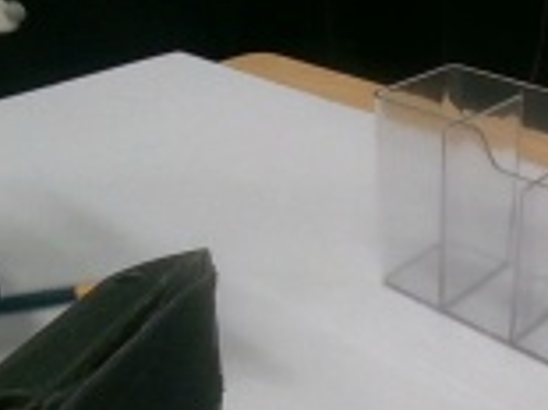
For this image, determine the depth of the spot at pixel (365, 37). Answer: 1719 mm
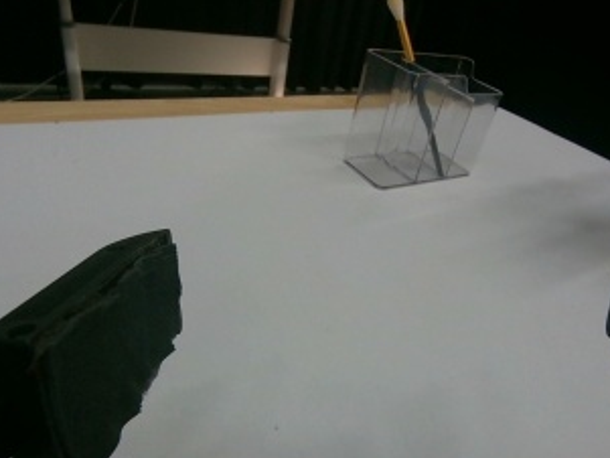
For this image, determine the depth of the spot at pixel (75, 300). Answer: 65 mm
